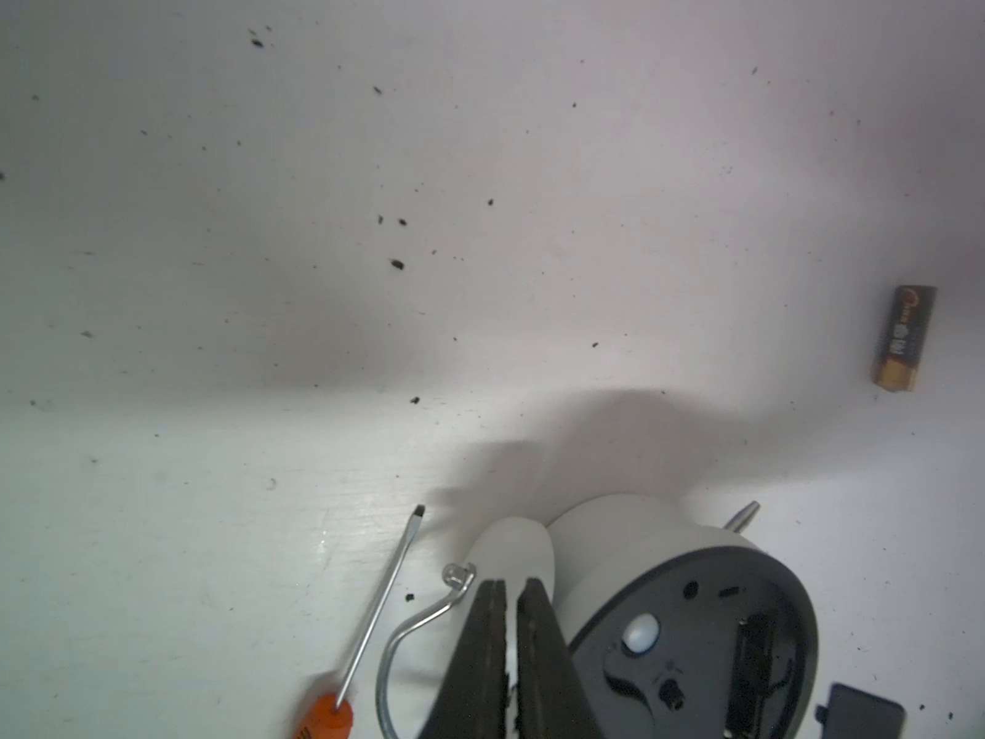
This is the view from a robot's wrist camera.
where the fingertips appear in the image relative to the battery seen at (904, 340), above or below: below
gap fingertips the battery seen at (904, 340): 9.0 inches
